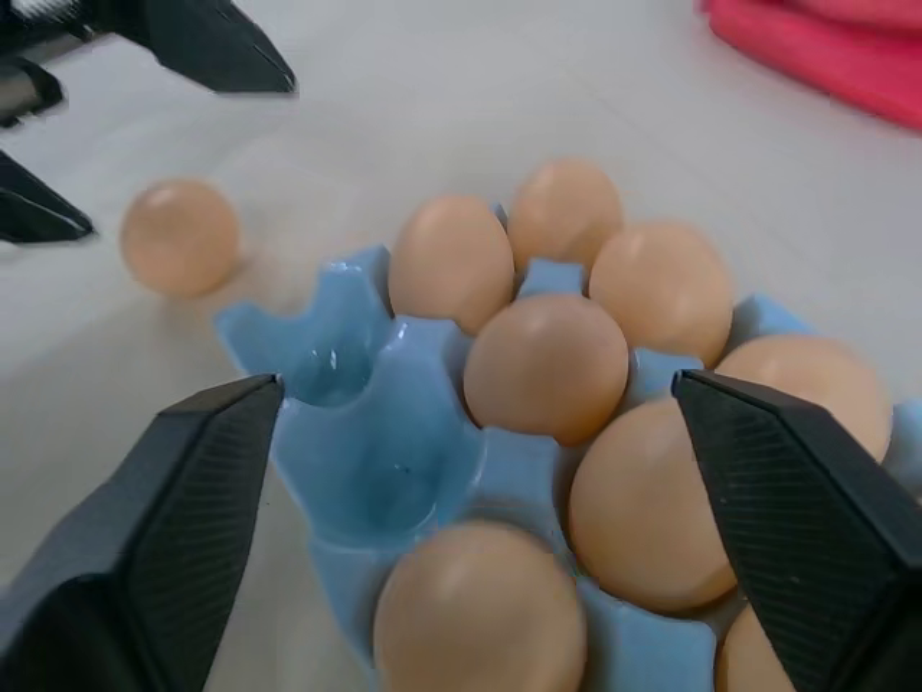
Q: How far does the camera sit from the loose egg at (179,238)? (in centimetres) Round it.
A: Roughly 21 centimetres.
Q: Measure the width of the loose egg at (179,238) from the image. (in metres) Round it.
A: I'd put it at 0.04 metres.
